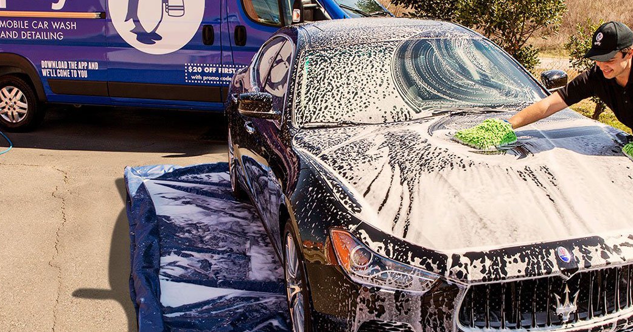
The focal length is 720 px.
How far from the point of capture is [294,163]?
3.86 metres

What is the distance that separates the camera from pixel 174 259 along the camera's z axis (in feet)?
16.2

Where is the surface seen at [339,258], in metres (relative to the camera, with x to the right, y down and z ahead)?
(0.10, 0.40, 3.12)

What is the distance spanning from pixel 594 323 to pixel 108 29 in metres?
7.05

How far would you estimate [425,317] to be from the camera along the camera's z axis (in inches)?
116

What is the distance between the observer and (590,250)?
293 cm

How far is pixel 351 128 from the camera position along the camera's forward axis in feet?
13.7

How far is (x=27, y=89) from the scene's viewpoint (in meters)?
9.17

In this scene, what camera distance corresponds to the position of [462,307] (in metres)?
2.93

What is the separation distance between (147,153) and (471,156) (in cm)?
528

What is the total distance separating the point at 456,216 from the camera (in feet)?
10.3

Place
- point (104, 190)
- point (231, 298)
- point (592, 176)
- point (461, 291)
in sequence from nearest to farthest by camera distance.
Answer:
point (461, 291) → point (592, 176) → point (231, 298) → point (104, 190)

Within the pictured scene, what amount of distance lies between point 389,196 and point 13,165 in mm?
5724

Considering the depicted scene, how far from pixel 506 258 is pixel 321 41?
2374 millimetres

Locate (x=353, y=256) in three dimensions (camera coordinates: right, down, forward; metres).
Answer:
(0.16, 0.39, 3.08)

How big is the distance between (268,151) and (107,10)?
4.92 metres

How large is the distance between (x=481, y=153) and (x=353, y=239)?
997 mm

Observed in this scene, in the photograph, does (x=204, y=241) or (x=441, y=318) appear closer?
(x=441, y=318)

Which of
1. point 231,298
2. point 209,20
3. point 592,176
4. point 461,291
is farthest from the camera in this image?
point 209,20

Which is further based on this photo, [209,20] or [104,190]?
[209,20]

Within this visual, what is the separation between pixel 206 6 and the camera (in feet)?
27.2

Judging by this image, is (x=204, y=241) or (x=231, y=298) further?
(x=204, y=241)

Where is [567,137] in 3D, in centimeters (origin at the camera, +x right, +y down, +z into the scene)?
(141, -16, 399)
